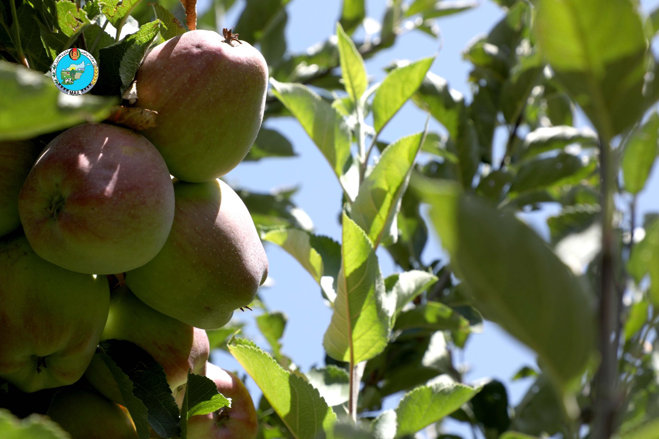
the apple at x=97, y=200 - width: 7.3 centimeters.
the apple at x=97, y=200 z distance from camera: 45.5 centimeters.
